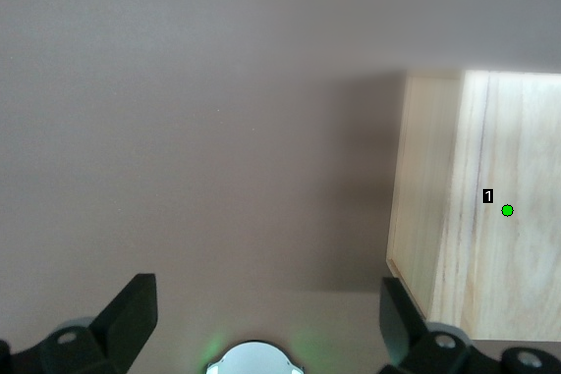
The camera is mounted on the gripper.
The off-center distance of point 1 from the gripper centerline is 26.8 cm to the right.
